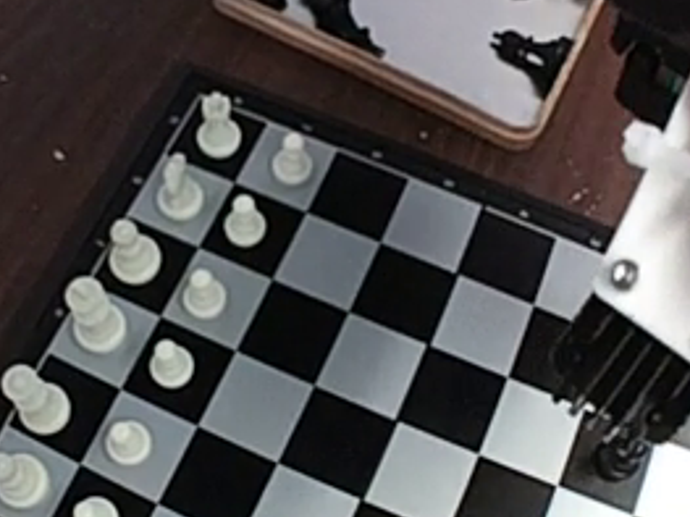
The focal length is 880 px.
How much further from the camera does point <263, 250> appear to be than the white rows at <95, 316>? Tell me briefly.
Looks like 2 inches.

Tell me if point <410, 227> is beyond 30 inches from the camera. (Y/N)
N

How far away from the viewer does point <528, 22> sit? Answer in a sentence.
I'd estimate 16 inches.

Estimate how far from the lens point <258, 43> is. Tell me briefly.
Looks like 16 inches.

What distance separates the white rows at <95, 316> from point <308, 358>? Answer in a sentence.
I get 3 inches.

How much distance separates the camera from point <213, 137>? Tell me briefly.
Maybe 14 inches.

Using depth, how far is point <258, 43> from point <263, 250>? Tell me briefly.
Approximately 5 inches.

